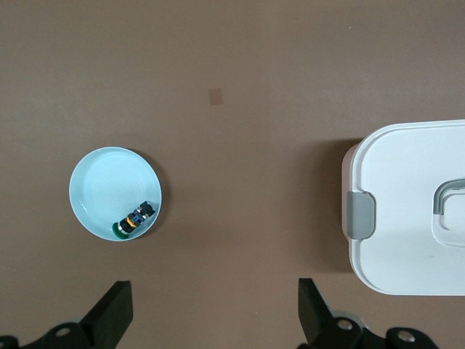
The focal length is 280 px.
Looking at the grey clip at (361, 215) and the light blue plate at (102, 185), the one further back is the light blue plate.
